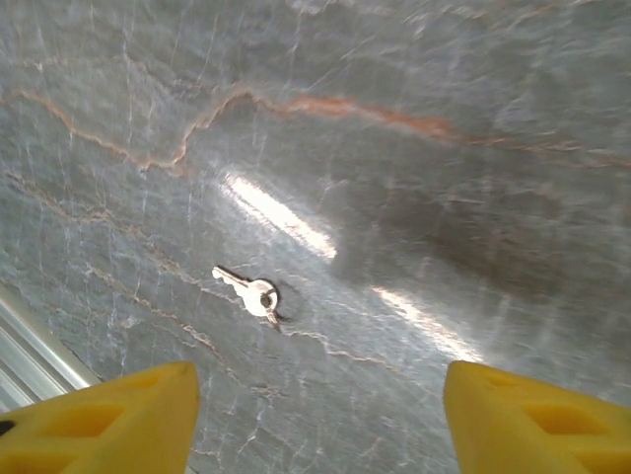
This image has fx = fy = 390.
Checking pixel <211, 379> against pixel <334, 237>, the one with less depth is pixel <334, 237>.
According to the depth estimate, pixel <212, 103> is 14.1 centimetres from the camera.
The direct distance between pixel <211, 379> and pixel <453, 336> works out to 10.6 centimetres.
